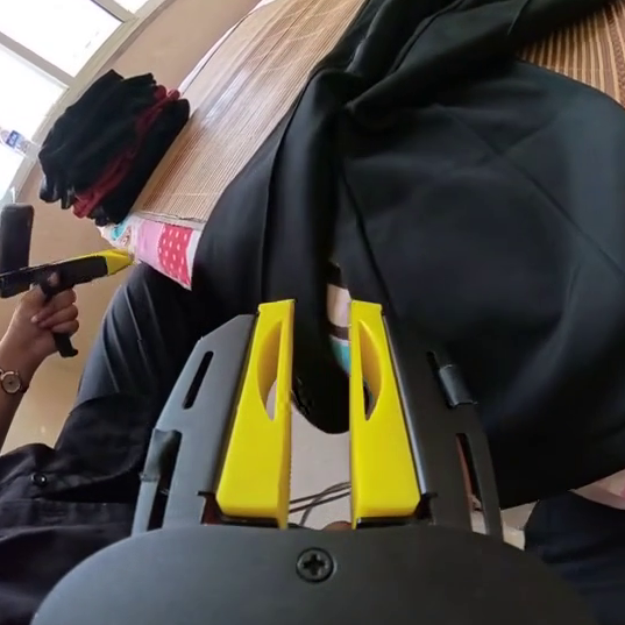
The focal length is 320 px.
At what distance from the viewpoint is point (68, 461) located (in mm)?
269

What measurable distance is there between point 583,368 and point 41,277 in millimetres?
501

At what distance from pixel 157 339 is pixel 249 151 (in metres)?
0.280

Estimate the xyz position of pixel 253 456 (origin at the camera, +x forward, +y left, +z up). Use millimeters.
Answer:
(67, 13, -32)

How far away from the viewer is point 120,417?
1.168 feet

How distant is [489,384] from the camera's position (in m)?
0.152

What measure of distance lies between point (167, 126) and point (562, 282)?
0.777 meters

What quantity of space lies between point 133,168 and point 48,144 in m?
0.194

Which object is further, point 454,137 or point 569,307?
point 454,137

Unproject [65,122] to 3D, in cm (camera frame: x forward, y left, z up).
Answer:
(47.4, 49.2, 37.7)

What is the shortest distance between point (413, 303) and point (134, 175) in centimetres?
69.2

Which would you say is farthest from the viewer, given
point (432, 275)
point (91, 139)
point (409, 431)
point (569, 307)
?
point (91, 139)

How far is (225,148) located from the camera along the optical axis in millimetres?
437

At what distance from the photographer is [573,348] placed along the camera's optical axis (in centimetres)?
12.1

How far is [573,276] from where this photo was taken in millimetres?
131

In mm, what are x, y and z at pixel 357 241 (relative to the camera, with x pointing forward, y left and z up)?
(208, -29, 46)

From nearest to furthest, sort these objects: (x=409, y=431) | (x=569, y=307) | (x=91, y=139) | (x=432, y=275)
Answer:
(x=409, y=431) → (x=569, y=307) → (x=432, y=275) → (x=91, y=139)

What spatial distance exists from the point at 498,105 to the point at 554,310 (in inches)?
6.30

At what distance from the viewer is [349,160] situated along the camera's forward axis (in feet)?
0.758

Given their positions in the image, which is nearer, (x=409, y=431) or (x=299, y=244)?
(x=409, y=431)

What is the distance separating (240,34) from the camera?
0.763 m

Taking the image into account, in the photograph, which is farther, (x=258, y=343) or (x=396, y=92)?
(x=396, y=92)

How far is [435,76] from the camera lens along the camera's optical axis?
20.9 centimetres
